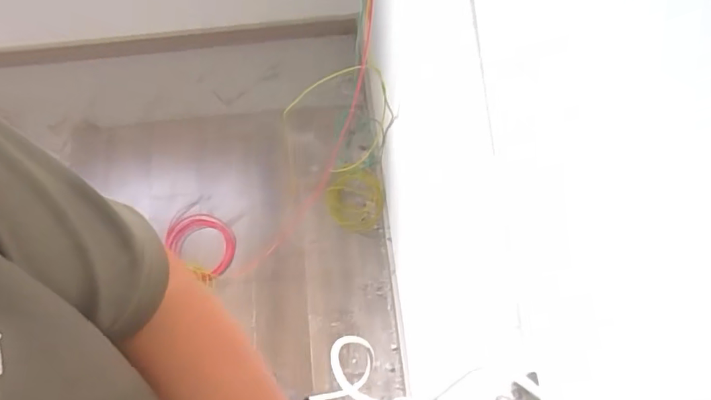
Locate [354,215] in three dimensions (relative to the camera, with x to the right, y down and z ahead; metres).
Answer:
(-0.003, 0.041, 1.313)

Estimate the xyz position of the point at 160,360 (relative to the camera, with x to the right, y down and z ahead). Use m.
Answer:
(-0.128, 0.105, 0.320)

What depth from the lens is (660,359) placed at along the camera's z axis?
884 mm

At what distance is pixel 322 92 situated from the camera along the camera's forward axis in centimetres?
140.5

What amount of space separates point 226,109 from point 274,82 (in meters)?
0.17

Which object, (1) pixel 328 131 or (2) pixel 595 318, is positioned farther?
(1) pixel 328 131

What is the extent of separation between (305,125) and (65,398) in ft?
4.15

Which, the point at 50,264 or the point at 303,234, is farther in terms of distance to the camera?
the point at 303,234

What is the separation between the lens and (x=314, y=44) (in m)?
1.46

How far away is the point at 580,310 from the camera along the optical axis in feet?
3.12

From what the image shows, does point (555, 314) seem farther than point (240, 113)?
No

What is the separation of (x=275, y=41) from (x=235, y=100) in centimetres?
21.8

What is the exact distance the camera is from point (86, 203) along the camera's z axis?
0.27m

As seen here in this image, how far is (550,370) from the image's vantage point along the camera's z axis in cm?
103.6

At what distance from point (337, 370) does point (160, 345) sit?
225 millimetres

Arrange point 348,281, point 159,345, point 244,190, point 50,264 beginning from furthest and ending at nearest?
point 244,190
point 348,281
point 159,345
point 50,264

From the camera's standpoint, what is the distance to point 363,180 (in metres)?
1.29

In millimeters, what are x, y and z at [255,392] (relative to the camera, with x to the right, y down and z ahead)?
(-70, 134, 341)

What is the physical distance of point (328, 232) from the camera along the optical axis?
1.33 metres

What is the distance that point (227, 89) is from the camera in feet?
4.96

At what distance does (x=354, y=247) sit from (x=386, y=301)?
16.4 centimetres

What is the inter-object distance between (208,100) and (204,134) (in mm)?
120

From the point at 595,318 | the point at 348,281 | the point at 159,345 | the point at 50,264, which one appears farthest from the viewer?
the point at 348,281
